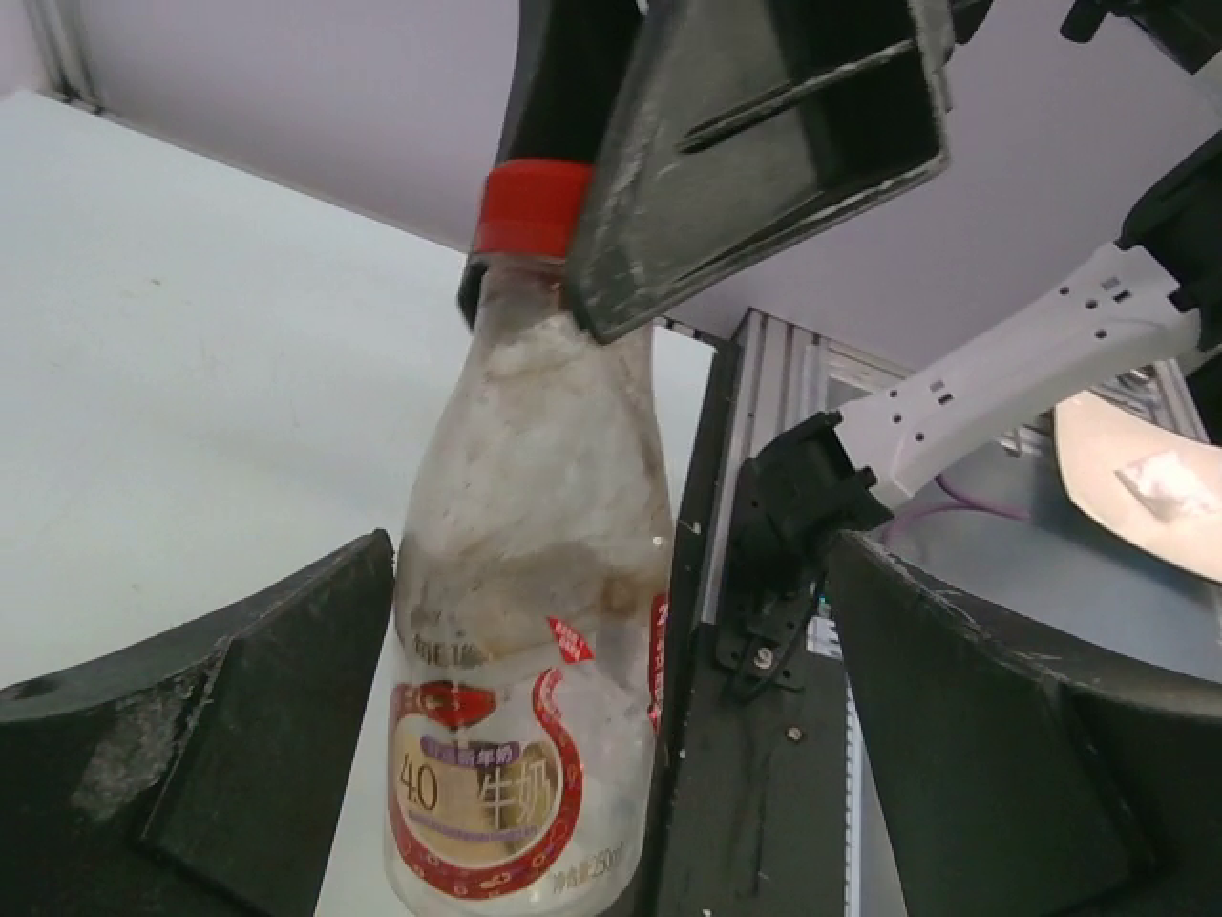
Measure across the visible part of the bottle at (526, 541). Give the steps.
Physical span ≈ 4.9 cm
Edge pixels: (405, 533), (668, 551)
Apparent span = √((668 - 405)² + (551 - 533)²) = 264 px
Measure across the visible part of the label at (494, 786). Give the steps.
Physical span ≈ 3.6 cm
Edge pixels: (390, 798), (581, 777)
Apparent span = √((581 - 390)² + (798 - 777)²) = 192 px
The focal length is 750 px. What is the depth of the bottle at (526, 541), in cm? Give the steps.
Distance = focal length · physical span / apparent span = 750 · 4.9 / 264 = 13.9 cm
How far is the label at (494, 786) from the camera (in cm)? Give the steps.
Distance = focal length · physical span / apparent span = 750 · 3.6 / 192 = 14.1 cm
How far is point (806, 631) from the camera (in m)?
0.559
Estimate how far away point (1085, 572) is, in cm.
68.8
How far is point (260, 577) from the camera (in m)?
0.481
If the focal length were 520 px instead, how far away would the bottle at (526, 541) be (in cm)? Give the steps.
Distance = focal length · physical span / apparent span = 520 · 4.9 / 264 = 9.7 cm
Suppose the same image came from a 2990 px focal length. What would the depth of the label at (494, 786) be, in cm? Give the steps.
Distance = focal length · physical span / apparent span = 2990 · 3.6 / 192 = 56.1 cm
